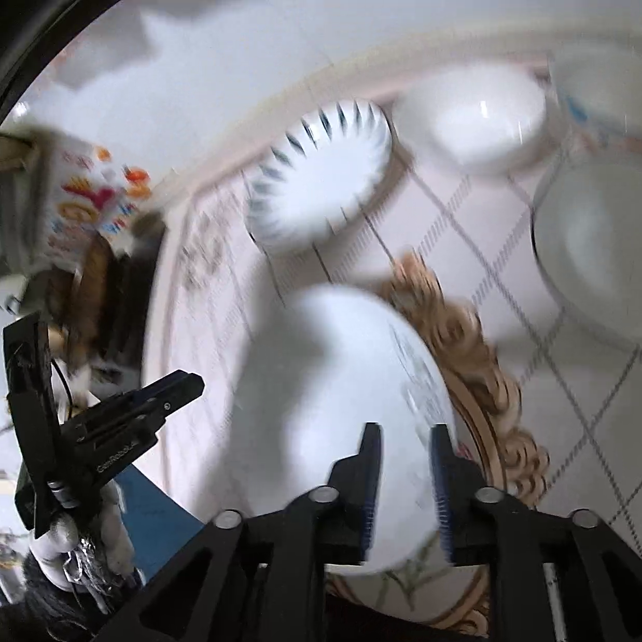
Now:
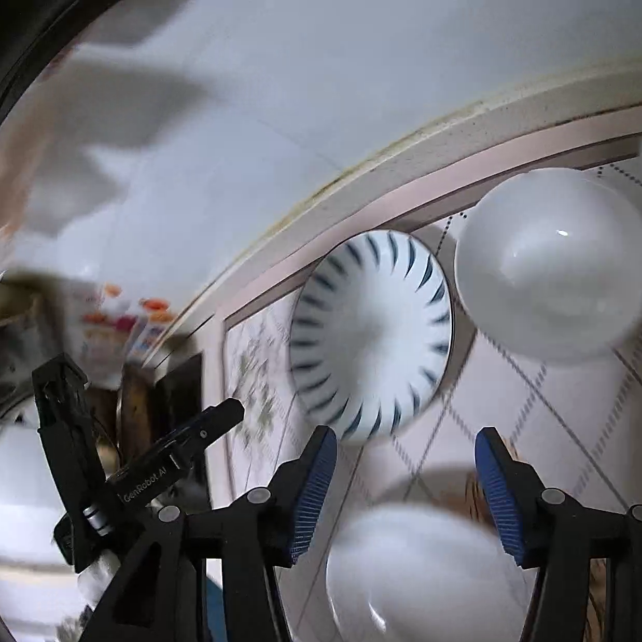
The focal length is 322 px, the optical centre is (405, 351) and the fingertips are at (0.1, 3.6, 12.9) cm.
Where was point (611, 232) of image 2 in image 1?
[519, 104]
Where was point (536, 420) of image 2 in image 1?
[446, 240]
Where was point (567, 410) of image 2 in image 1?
[472, 231]
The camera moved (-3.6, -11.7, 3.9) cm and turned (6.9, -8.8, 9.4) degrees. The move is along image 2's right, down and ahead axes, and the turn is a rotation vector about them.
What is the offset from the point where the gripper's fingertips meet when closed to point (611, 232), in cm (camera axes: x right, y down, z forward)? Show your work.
Match in image 1: (519, 104)
Lens distortion: too large to triangulate
Depth ≈ 16.8 cm
Right of the camera ≈ 13.5 cm
Down from the camera ≈ -7.8 cm
From the fingertips = (right, down, depth) − fingertips = (13.5, -7.8, 16.8) − (0.1, 3.6, 12.9) = (13.4, -11.4, 3.9) cm
Would the fingertips close on that exact spot? no
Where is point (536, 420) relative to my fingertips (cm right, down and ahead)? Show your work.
Match in image 1: (446, 240)
Lens distortion: too large to triangulate
Depth ≈ 20.5 cm
Right of the camera ≈ 9.1 cm
Down from the camera ≈ 4.8 cm
From the fingertips = (right, down, depth) − fingertips = (9.1, 4.8, 20.5) − (0.1, 3.6, 12.9) = (9.0, 1.2, 7.6) cm
Would the fingertips close on that exact spot? no
